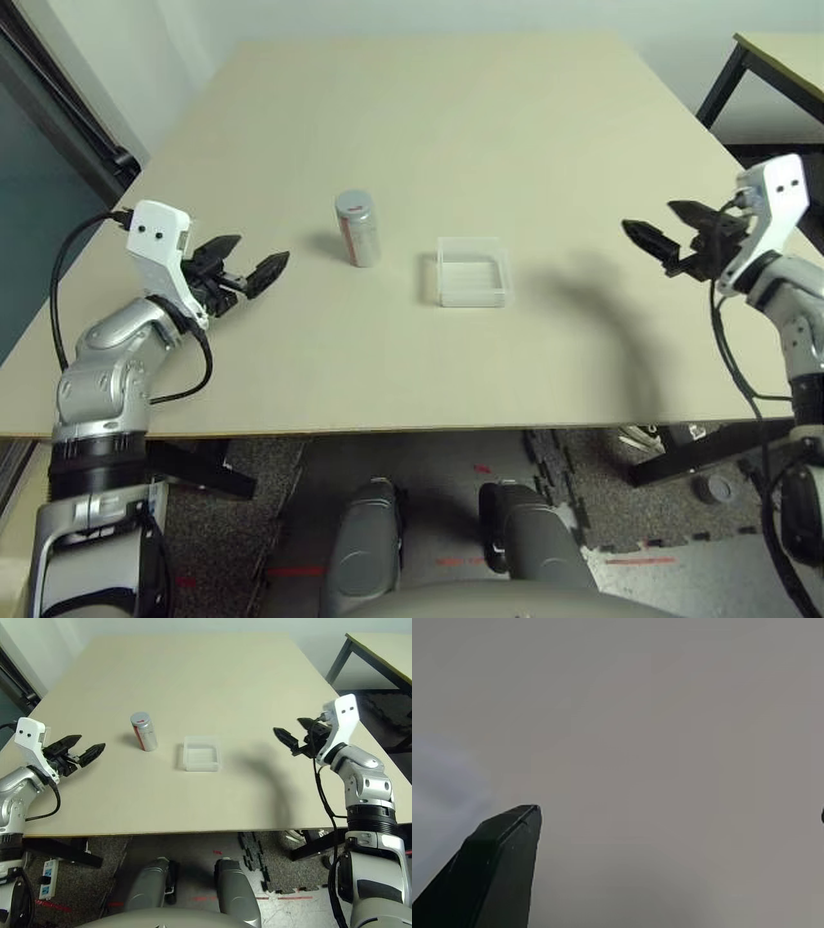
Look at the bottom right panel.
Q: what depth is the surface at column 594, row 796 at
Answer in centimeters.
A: Looks like 28.7 centimeters.
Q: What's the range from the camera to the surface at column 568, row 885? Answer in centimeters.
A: 24.5 centimeters, roughly.
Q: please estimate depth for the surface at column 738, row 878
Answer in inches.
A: Looks like 9.5 inches.
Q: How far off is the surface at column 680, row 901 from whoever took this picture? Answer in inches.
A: That's 9.2 inches.
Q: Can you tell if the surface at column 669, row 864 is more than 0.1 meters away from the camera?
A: Yes.
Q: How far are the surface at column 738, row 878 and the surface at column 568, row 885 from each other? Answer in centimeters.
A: They're about 8.5 centimeters apart.
